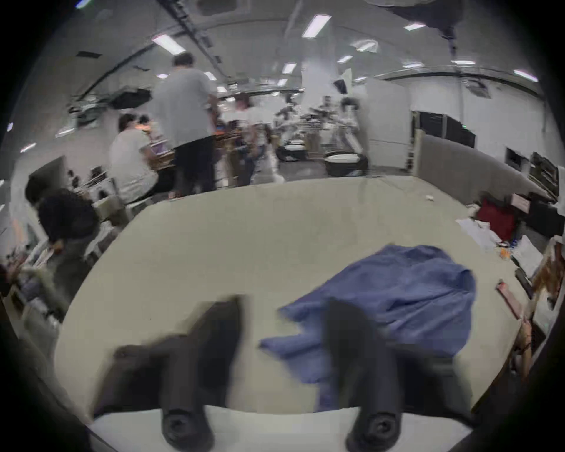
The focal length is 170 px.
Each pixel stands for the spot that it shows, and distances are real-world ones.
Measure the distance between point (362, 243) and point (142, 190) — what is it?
62.09 inches

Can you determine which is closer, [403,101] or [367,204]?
[367,204]

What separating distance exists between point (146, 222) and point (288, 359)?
91.1cm

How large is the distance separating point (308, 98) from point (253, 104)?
396.4 centimetres

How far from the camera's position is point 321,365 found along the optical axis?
20.9cm

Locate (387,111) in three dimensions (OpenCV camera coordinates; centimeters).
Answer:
(188.8, -207.9, 218.2)

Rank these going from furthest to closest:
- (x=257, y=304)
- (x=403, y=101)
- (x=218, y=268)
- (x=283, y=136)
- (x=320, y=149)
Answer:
1. (x=320, y=149)
2. (x=283, y=136)
3. (x=403, y=101)
4. (x=218, y=268)
5. (x=257, y=304)

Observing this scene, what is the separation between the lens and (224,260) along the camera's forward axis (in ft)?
1.48

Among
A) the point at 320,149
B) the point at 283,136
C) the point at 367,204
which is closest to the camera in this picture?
the point at 367,204

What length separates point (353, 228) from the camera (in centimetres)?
53.0

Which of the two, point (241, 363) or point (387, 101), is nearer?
point (241, 363)

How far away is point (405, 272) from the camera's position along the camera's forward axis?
339 mm

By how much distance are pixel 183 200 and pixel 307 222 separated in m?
0.76

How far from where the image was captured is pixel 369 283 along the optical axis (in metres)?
0.34

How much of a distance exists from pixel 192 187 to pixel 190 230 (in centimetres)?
90.6

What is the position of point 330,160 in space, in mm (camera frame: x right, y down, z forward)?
(722, -991, 2337)

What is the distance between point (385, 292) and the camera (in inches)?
12.23

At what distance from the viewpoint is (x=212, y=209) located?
739mm

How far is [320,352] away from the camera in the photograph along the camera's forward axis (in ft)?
0.76

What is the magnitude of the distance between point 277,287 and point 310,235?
21.1 centimetres

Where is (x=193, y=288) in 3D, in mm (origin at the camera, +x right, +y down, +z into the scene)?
(-227, 158, 367)

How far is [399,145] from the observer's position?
250.3 centimetres

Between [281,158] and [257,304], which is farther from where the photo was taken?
[281,158]
